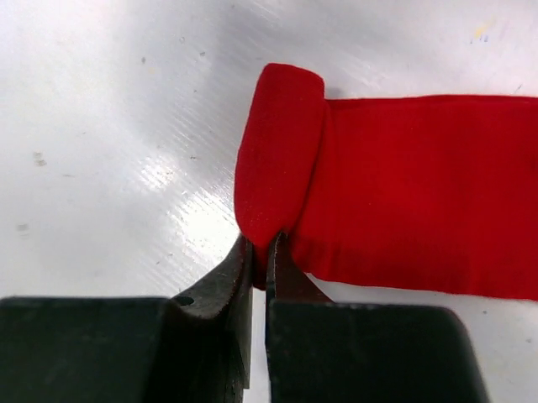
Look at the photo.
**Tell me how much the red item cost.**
Can't tell from the photo.

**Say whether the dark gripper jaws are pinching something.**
Yes, they are.

**What is the lateral distance, with direction, from the gripper tips to the spot at <278, 143>?**
0.6 cm right or so.

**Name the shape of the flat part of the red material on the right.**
Roughly rectangular.

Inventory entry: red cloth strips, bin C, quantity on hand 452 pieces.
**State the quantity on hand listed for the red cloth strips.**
The listed quantity on hand is 452 pieces.

**What's the approach-axis offset to the spot at <278, 143> from the fingertips?**
Around 2.1 cm forward.

